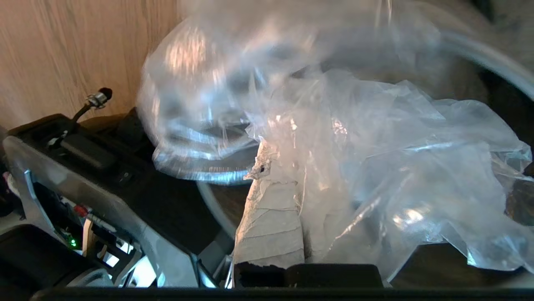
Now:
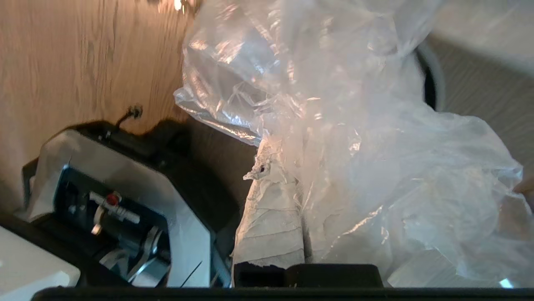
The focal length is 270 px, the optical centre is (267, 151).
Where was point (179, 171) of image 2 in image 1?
[143, 188]
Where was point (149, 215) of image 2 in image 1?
[122, 231]
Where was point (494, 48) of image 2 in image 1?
out of view
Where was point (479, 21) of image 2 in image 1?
out of view
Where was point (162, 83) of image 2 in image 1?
[135, 54]
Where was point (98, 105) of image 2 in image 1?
[78, 79]
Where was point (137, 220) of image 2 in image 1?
[113, 230]
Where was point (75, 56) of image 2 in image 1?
[36, 18]
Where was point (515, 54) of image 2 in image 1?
out of view
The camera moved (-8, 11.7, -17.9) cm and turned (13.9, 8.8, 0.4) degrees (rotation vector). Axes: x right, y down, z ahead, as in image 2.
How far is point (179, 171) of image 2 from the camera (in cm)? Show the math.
In image 1: (143, 188)
Lens distortion: small
With the camera's turn undone = (143, 188) rotated by (-13.9, -8.8, -0.4) degrees = (78, 267)
Disparity in x = 78 − 179 = -101 px
Pixels from centre = 78 − 267 = -189 px
Depth = (focal length × move right − pixels from centre × move ahead) / disparity = (270 × (-8) − (-189) × (-17.9)) / (-101) = (-2160 − 3383.1) / (-101) = -5543.1 / (-101) = 54.9 cm
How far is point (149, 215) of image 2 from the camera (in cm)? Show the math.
In image 1: (122, 231)
Lens distortion: small
With the camera's turn undone = (122, 231) rotated by (-13.9, -8.8, -0.4) degrees = (41, 325)
Disparity in y = 325 − 215 = 110 px
Pixels from centre = 325 − 151 = 174 px
Depth = (focal length × move down − pixels from centre × move ahead) / disparity = (270 × 11.7 − 174 × (-17.9)) / 110 = (3159 − (-3114.6)) / 110 = 6273.6 / 110 = 57.0 cm
